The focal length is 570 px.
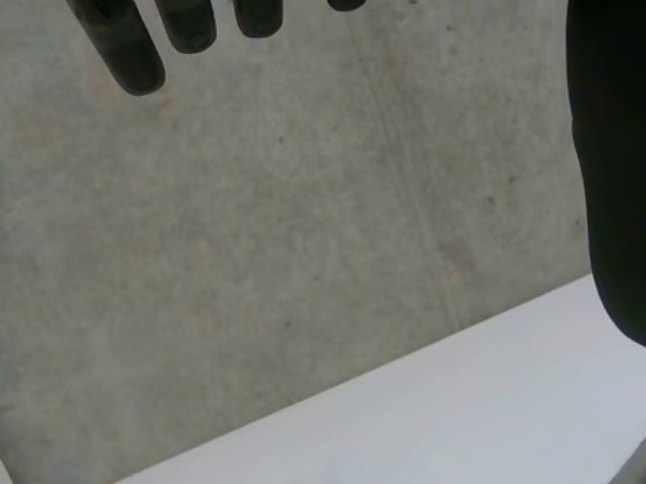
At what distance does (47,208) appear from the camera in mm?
662

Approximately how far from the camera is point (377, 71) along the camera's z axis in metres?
0.698

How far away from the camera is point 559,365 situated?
0.586 metres

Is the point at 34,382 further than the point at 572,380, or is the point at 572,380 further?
the point at 34,382

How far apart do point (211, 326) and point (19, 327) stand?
0.212 metres

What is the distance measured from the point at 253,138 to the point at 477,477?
43.9 centimetres

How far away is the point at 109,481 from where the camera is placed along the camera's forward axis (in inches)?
28.28

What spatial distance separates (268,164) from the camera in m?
0.693

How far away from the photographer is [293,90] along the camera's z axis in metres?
0.685

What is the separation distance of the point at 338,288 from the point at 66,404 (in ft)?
1.142

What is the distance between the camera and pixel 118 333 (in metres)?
0.694

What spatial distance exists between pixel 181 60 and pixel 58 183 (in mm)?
195

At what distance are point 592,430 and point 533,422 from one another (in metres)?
0.058

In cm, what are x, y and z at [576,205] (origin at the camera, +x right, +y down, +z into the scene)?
(35.4, -5.1, 76.9)

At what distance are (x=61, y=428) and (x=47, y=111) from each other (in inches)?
14.49

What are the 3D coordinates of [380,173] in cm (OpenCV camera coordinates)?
(7.3, -8.7, 71.7)

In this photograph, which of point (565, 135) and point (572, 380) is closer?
point (572, 380)

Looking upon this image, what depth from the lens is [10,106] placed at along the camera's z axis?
64.2 cm

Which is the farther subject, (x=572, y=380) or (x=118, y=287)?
(x=118, y=287)

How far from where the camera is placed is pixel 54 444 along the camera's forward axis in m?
0.701

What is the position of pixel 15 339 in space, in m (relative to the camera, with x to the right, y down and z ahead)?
(-0.348, 0.111, 0.677)
